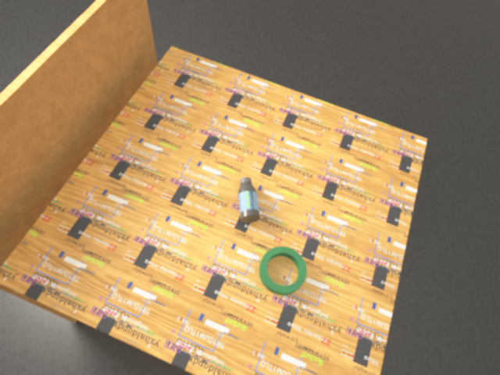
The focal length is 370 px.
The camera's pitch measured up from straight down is 29 deg.
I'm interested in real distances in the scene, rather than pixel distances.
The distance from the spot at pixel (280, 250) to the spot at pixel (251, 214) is 0.107 metres.
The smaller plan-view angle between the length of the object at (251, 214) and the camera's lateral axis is 84 deg.
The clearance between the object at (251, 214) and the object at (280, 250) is 0.080 metres.
